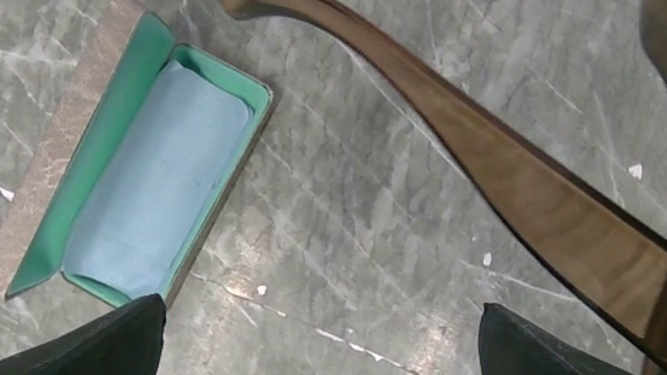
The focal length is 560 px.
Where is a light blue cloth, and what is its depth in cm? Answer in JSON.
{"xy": [159, 185], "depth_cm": 33.5}
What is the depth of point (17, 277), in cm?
27.1
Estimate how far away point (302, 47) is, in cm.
33.6
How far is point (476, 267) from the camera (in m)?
0.348
